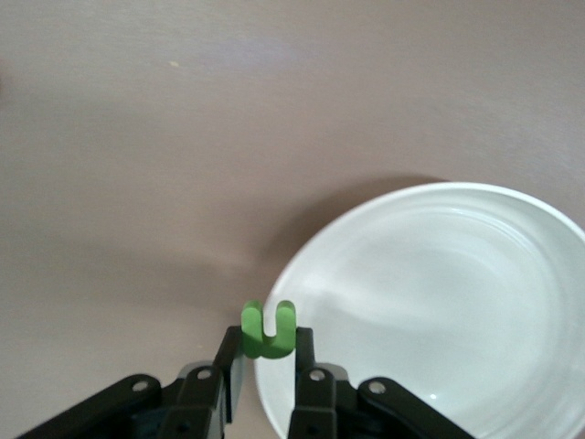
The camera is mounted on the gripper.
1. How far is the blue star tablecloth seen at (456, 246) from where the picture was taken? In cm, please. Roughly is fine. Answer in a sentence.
I can't see the blue star tablecloth here.
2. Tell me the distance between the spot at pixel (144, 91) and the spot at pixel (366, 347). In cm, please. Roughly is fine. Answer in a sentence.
The distance from the spot at pixel (144, 91) to the spot at pixel (366, 347) is 19 cm.
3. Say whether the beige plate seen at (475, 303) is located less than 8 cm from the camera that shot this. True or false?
False.
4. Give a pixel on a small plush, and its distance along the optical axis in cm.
No small plush in view, so I can't say.
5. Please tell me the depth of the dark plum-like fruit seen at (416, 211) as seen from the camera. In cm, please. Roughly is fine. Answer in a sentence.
I don't see the dark plum-like fruit anywhere in the frame.
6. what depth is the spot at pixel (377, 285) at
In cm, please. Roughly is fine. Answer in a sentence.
Looking through the camera, the spot at pixel (377, 285) is about 20 cm away.
